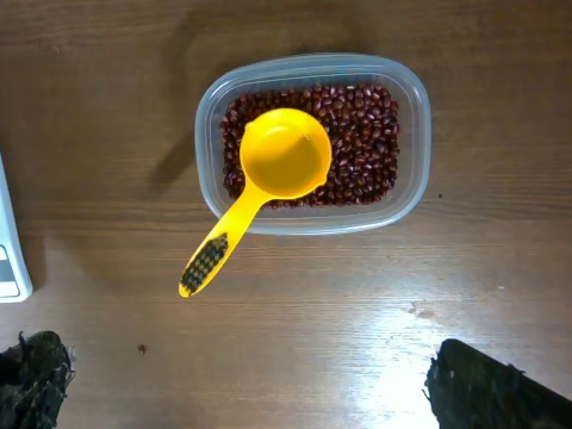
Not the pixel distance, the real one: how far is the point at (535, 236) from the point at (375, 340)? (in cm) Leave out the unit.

16.9

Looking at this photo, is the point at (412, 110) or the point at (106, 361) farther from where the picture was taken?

point at (106, 361)

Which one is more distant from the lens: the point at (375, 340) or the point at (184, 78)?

point at (375, 340)

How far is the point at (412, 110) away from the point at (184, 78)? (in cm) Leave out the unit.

18.8

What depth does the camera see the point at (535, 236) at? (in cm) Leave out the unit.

35.9

